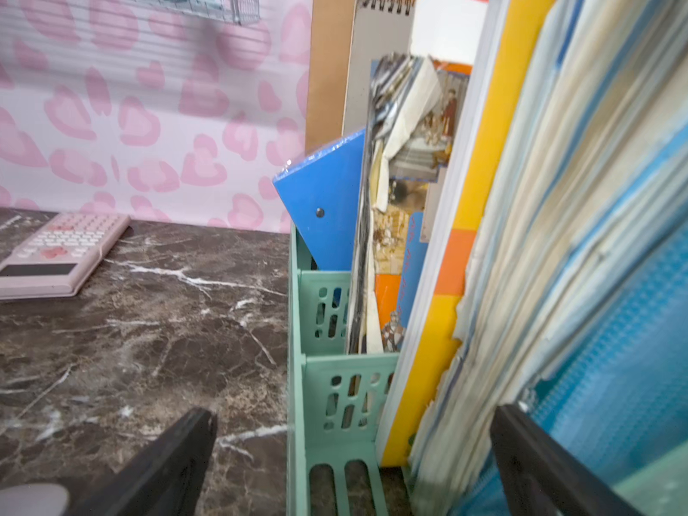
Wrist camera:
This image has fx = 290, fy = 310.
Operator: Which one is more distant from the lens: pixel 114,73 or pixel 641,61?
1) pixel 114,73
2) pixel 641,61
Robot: 1) pixel 114,73
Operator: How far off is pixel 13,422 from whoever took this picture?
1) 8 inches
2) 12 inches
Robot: 1) 8 inches
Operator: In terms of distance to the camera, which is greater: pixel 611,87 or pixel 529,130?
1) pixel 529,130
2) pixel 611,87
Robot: 1) pixel 529,130
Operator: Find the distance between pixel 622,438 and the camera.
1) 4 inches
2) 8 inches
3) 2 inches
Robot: 1) 4 inches
